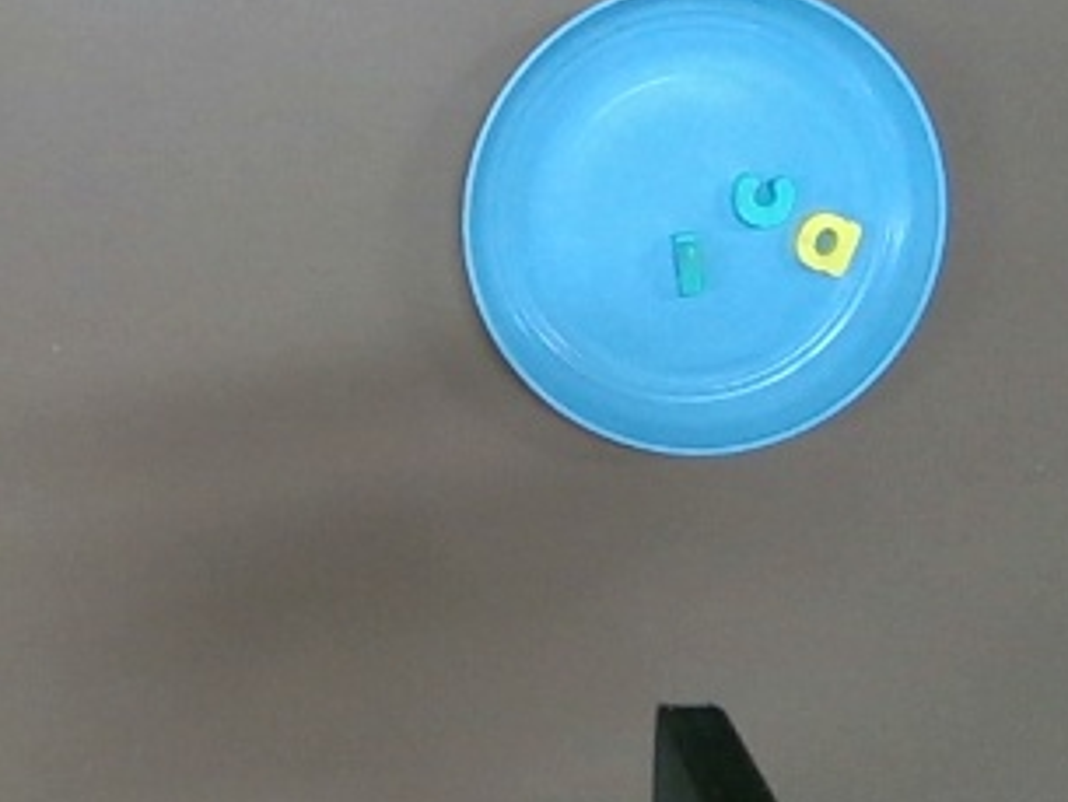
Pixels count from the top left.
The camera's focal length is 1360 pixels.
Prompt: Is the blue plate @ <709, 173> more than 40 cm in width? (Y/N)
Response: N

